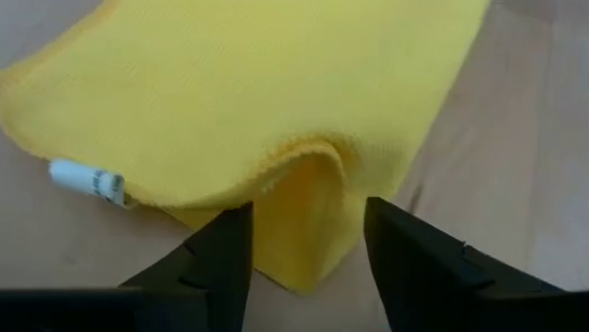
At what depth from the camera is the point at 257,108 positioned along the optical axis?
132 millimetres

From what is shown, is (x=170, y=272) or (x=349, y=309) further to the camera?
(x=349, y=309)

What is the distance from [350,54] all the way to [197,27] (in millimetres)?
62

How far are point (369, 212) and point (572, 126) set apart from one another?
5.18 inches

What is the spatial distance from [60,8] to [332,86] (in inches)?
4.67

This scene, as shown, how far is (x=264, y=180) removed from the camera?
10.6 cm

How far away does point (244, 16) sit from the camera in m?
0.148

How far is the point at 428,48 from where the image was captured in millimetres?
156

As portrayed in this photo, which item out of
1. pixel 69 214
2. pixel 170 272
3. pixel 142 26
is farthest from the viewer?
pixel 142 26

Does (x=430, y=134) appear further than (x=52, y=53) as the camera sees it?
Yes

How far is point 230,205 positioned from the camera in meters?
0.104

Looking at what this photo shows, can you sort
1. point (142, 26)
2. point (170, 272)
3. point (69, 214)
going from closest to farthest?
point (170, 272), point (69, 214), point (142, 26)

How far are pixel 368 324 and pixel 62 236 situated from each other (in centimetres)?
10.3

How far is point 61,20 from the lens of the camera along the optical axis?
14.4 cm

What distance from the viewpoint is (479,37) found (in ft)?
0.601

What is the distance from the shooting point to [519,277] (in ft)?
0.213

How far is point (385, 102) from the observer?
0.445 feet

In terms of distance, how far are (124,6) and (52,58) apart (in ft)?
0.118

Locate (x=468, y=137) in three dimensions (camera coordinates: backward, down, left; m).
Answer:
(-0.158, -0.012, -0.073)

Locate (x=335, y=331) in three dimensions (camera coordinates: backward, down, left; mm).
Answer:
(-119, 53, -13)

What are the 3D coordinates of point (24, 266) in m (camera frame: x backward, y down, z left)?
(-0.108, 0.031, 0.083)

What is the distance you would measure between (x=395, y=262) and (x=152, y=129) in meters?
0.087
